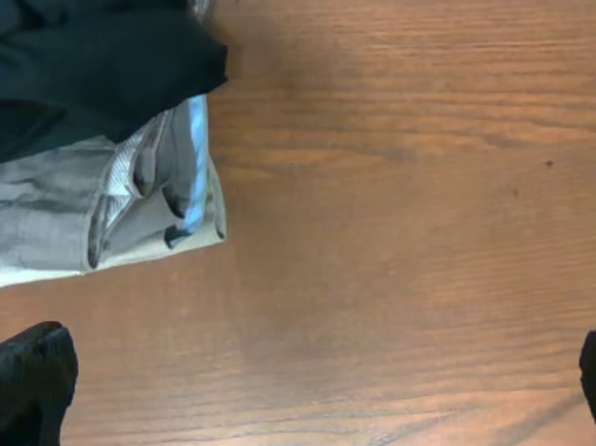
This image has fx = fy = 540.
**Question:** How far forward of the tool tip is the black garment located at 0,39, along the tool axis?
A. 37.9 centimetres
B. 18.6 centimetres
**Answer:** B.

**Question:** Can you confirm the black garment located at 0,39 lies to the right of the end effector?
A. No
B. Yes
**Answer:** A.

